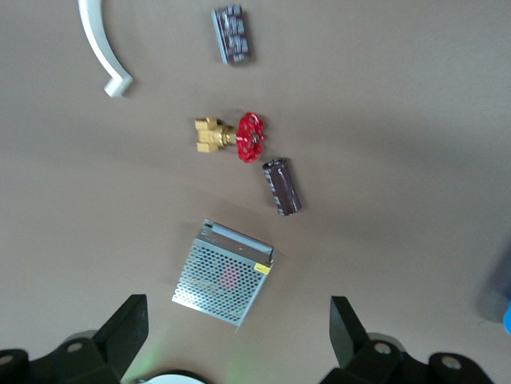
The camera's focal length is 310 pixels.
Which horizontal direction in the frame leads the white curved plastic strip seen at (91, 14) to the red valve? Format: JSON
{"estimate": "right"}
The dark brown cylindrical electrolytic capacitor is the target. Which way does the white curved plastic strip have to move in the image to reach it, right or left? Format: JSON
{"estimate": "right"}
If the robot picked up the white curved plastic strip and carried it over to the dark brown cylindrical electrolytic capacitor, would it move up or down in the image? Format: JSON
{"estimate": "down"}
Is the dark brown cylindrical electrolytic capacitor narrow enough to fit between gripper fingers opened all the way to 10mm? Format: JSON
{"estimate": false}
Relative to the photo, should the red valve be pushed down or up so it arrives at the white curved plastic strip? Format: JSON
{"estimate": "up"}
